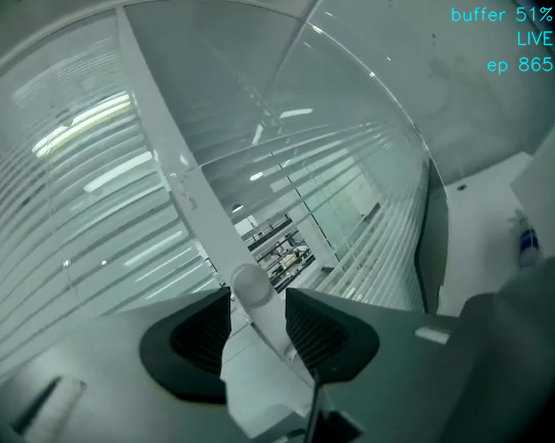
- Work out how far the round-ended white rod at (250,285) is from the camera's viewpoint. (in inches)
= 4.6
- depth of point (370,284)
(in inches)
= 8.8
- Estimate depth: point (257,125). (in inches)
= 8.0
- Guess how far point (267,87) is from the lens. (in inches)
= 9.4
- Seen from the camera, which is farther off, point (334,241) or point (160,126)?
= point (334,241)
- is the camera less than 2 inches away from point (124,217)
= no
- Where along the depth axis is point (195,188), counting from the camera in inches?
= 4.7
